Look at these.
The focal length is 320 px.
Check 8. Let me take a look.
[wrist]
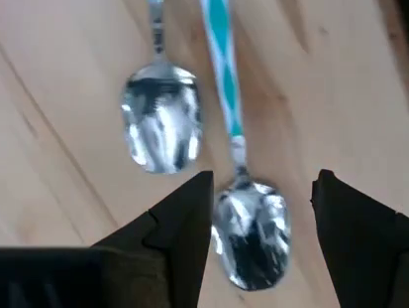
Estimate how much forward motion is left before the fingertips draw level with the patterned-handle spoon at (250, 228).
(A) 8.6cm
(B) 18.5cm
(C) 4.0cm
(C) 4.0cm

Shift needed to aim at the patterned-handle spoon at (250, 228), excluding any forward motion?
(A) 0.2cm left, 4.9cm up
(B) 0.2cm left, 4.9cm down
(B) 0.2cm left, 4.9cm down

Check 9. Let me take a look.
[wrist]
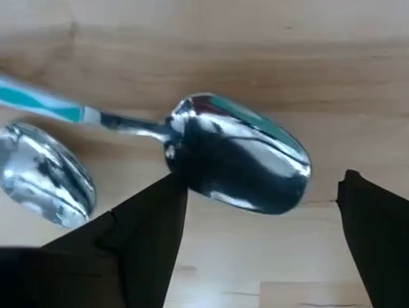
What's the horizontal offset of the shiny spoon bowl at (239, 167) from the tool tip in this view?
0.9cm left

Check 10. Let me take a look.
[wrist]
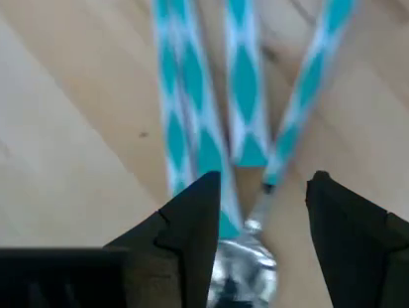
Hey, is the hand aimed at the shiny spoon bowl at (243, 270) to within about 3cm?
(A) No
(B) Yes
(A) No

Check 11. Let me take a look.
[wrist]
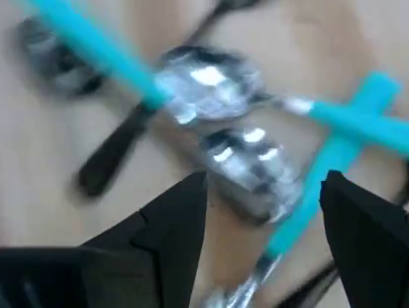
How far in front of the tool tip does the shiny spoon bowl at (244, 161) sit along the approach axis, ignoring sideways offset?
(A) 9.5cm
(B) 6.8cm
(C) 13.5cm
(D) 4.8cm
(D) 4.8cm

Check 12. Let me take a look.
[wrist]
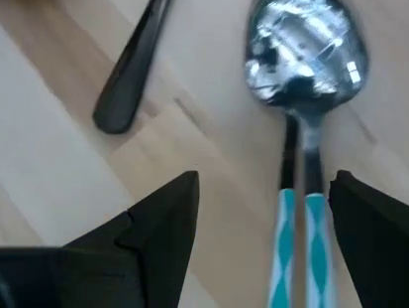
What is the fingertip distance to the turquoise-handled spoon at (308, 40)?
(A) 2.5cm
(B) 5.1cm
(B) 5.1cm

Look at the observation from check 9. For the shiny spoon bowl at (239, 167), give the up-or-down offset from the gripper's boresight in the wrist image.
0.4cm up

